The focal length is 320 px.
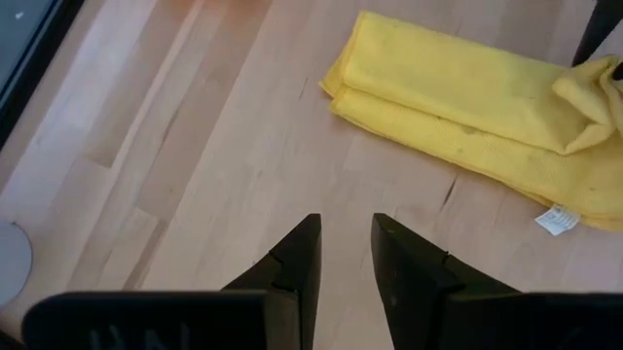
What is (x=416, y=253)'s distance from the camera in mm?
74

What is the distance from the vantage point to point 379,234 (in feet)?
0.301

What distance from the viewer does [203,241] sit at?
0.997 feet

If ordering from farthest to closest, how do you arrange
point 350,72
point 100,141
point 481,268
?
point 100,141, point 350,72, point 481,268

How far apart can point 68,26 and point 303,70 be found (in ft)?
1.015

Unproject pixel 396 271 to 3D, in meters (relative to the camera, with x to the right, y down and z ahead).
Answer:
(0.021, 0.023, 0.078)

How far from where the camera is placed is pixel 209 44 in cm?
35.1

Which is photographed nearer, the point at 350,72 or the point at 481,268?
the point at 481,268

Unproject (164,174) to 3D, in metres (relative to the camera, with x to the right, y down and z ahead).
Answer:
(-0.156, -0.004, 0.326)

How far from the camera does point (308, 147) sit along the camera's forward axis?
1.010ft

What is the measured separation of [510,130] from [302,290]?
0.275 meters

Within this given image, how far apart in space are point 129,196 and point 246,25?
224 millimetres

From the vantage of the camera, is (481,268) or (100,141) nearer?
(481,268)

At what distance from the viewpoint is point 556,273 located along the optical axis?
25.2cm

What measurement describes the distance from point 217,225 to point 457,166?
23.0 centimetres

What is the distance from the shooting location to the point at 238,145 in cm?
32.0

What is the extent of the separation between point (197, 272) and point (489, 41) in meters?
0.357

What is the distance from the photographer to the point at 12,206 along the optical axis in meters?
0.345

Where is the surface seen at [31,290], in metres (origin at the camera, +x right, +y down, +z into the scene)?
(-0.290, 0.115, 0.320)

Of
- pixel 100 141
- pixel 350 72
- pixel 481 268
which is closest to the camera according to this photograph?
pixel 481 268

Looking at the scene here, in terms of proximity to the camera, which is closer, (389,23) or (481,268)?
(481,268)

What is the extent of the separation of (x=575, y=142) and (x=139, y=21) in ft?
1.537

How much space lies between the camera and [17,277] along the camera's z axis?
317 mm
